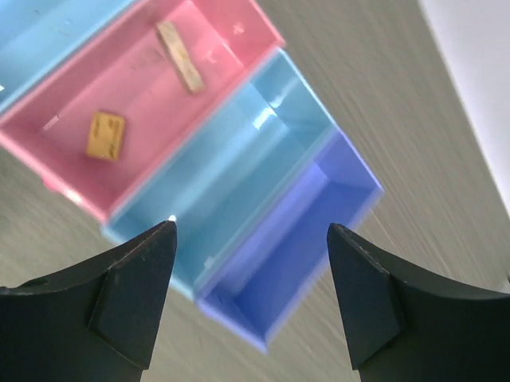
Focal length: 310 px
The lateral move that lines the hand up with the pink bin at 123,75 is 10 centimetres left.
Ignoring sideways offset, the pink bin at 123,75 is ahead of the fingertips along the tool axis by 14 centimetres.
